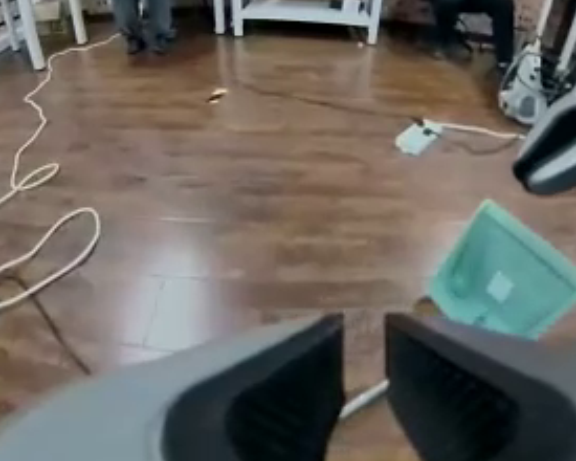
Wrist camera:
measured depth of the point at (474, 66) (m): 1.7
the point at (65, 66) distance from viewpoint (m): 1.6
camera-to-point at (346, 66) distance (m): 1.5
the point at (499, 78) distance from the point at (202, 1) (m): 2.2
